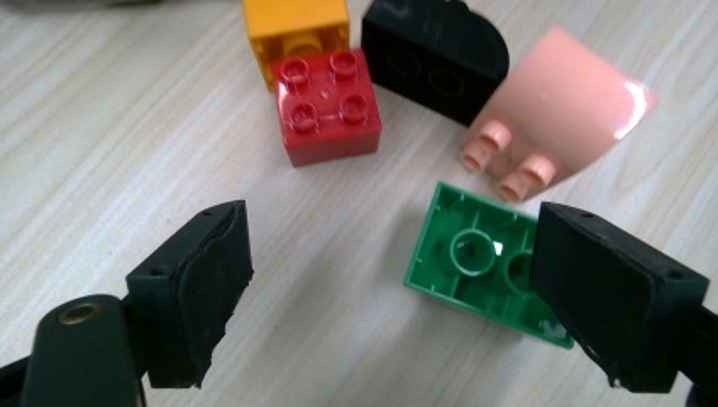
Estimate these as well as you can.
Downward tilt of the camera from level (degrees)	76 degrees
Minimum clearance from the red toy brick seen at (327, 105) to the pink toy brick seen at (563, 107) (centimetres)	2.8 centimetres
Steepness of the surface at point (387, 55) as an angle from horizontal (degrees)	90 degrees
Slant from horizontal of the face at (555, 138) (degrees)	69 degrees
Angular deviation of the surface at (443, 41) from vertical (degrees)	87 degrees
